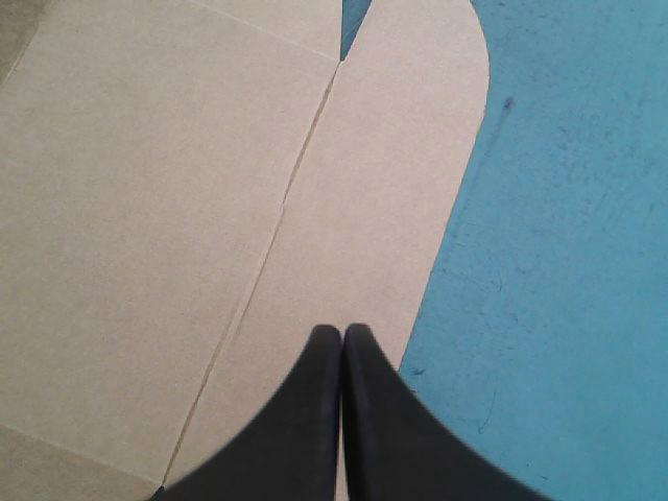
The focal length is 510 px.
Prompt: Camera distance of the box at (157, 210) in metres? A rough figure will do. Number only.
Response: 0.31

Prompt: how far away is point (586, 230) from the camera in this shot
Answer in metres. A rough figure will do. Number only.
Response: 0.33

Prompt: what is distance of point (439, 246) to the camera
Answer in metres. A rough figure will do. Number only.
Response: 0.32

